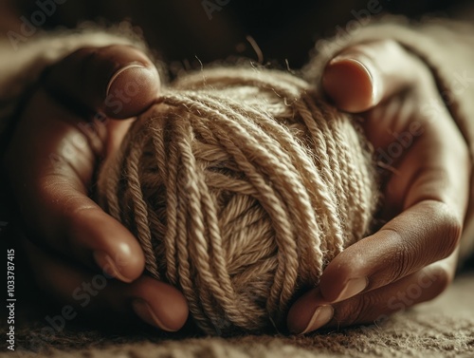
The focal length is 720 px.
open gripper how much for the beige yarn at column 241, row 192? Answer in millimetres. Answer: Approximately 87 mm.
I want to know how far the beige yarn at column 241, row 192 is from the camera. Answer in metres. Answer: The beige yarn at column 241, row 192 sits about 0.230 m away.
